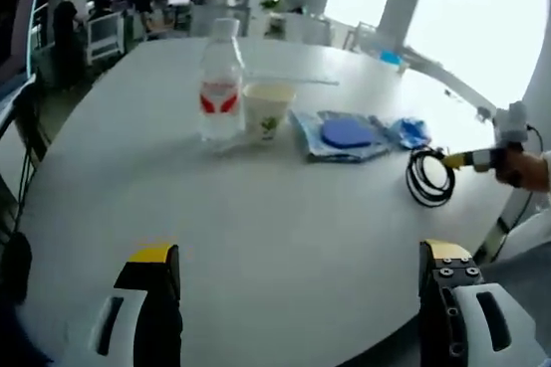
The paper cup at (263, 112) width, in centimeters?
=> Probably around 5.3 cm.
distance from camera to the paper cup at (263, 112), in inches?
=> The paper cup at (263, 112) sits about 10.5 in away.
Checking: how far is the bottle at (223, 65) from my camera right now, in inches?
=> Around 8.3 in.
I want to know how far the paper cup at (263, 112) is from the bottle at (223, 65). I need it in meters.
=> About 0.082 m.
